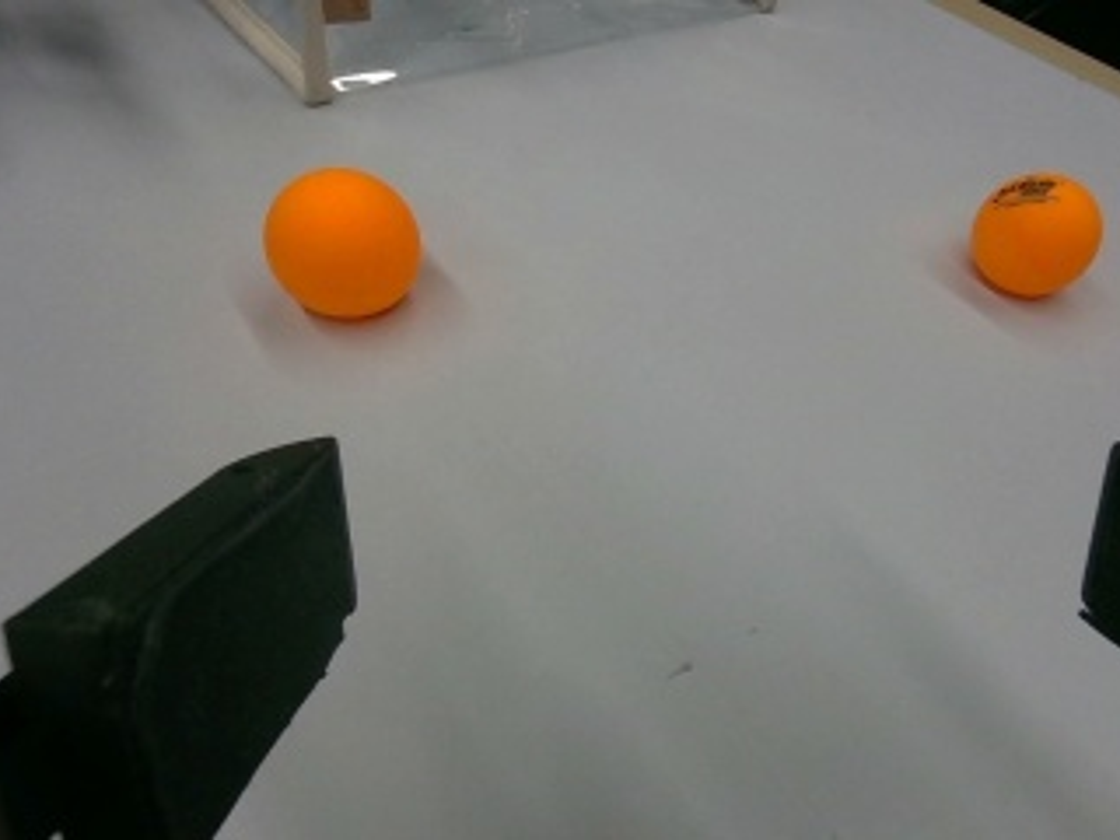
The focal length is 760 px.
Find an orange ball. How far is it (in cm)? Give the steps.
Position in the image: (341, 239)
Endpoints: (264, 243), (418, 243)
Size in pixels = 418 - 264 = 154 px
True size ≈ 3.8 cm
Distance from the camera = focal length * true size / size in pixels = 760 * 3.8 / 154 = 18.8 cm
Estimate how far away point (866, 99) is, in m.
0.35
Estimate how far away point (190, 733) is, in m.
0.06
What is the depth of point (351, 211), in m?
0.20
